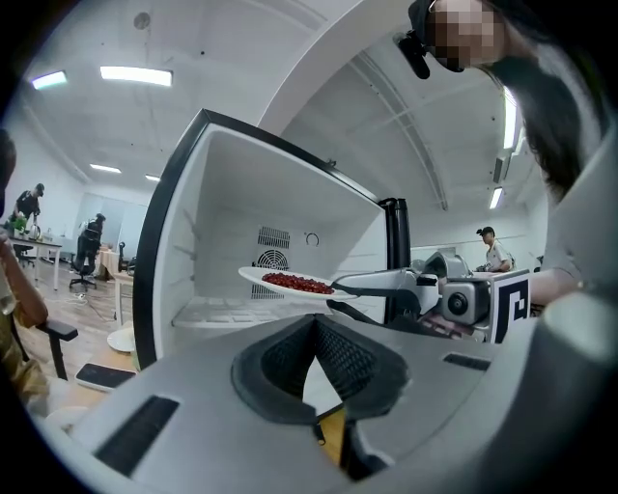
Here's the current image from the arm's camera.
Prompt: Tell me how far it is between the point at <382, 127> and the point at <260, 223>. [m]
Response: 2.99

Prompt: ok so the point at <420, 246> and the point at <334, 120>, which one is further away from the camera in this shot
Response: point at <420, 246>

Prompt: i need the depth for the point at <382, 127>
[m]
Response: 2.01

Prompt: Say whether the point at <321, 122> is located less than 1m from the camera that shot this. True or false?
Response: False

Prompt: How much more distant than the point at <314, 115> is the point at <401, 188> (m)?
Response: 1.61

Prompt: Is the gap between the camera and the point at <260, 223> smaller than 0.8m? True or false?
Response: True

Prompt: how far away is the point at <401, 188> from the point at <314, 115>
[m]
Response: 3.02

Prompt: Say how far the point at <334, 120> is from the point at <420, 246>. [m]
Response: 4.71

